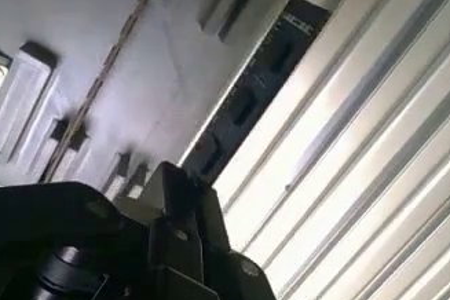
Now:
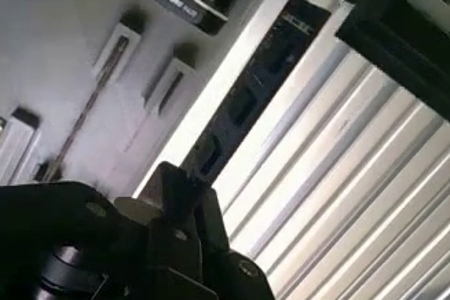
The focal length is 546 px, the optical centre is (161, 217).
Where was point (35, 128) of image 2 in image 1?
[51, 69]
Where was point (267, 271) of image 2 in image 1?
[350, 261]
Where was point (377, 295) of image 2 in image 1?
out of view
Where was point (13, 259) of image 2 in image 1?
on the gripper
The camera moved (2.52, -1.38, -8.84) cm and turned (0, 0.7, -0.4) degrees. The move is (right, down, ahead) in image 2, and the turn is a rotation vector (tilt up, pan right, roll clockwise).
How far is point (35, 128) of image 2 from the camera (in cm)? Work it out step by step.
Same point in image 1: (51, 69)
Lens distortion: small
Corrected for the turn = (51, 69) rotated by (0, -0.7, 0.4) degrees = (45, 68)
Parallax in y = 68 − 128 = -60 px
Pixels from centre = 68 − 217 = -149 px
Depth = (focal length × move down − pixels from centre × move ahead) / parallax = (546 × (-1.38) − (-149) × (-8.84)) / (-60) = (-753.48 − 1317.16) / (-60) = -2070.64 / (-60) = 34.5 cm
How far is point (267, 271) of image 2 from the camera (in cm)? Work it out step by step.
Same point in image 1: (350, 261)
Lens distortion: small
Corrected for the turn = (350, 261) rotated by (0, -0.7, 0.4) degrees = (342, 262)
Parallax in x = 342 − 267 = 75 px
Pixels from centre = 342 − 161 = 181 px
Depth = (focal length × move right − pixels from centre × move ahead) / parallax = (546 × 2.52 − 181 × (-8.84)) / 75 = (1375.92 − (-1600.04)) / 75 = 2975.96 / 75 = 39.7 cm
